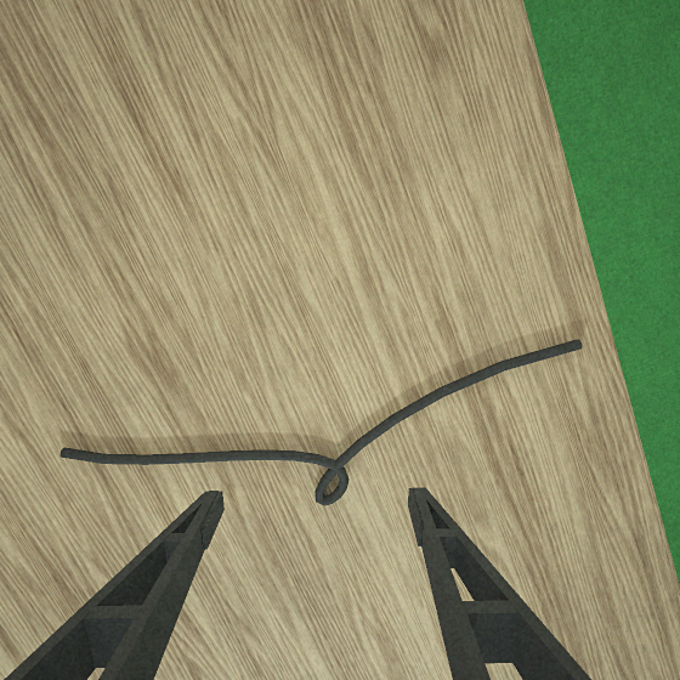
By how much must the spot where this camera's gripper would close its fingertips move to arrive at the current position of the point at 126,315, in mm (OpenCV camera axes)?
(-107, -65, 86)

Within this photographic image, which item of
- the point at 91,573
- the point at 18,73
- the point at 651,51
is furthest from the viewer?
the point at 651,51

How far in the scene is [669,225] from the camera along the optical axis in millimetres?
978

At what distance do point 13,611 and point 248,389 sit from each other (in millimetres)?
218

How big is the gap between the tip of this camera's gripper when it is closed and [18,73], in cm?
23.9

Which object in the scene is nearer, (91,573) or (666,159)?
(91,573)

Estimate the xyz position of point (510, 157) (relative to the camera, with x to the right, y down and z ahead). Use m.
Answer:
(0.085, -0.091, 0.201)

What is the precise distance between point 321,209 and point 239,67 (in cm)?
7.5

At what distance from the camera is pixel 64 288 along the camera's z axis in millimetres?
215

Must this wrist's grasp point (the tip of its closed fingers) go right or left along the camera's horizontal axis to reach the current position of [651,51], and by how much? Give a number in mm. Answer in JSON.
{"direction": "right", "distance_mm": 701}

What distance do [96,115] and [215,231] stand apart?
0.077 meters

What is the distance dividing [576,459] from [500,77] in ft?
0.686

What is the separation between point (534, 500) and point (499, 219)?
0.166 m

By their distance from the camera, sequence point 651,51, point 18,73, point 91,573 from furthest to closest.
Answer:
point 651,51 → point 91,573 → point 18,73

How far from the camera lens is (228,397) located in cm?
22.8

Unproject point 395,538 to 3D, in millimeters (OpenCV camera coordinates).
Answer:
(34, 122, 247)

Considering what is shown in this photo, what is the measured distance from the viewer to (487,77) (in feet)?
0.633

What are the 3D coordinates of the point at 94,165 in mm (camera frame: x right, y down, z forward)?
(-123, -87, 202)

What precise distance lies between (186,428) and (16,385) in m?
0.097

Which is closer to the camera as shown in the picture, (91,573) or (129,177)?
(129,177)

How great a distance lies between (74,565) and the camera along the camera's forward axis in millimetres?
252

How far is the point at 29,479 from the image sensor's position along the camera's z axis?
239 millimetres

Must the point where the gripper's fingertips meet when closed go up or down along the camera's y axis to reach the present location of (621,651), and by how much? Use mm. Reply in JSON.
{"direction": "down", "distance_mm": 153}

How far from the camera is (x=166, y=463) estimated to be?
23.1 centimetres

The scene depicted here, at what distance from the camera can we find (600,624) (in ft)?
0.855

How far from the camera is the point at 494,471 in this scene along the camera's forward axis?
0.238 meters
